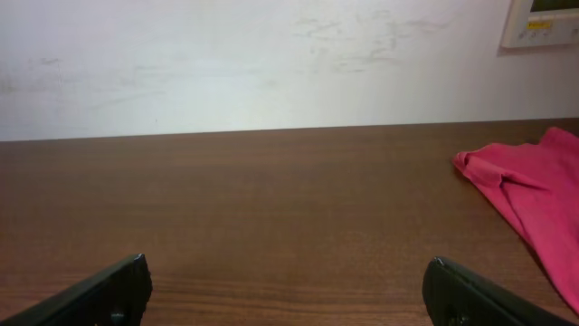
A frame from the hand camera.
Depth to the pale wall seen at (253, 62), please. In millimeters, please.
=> 576mm
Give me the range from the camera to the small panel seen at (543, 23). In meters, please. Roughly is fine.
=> 0.51m
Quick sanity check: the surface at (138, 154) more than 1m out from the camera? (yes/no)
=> no
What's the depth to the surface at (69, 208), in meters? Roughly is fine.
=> 0.44m
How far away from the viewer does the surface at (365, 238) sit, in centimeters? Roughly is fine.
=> 34cm
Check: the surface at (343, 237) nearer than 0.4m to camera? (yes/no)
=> yes
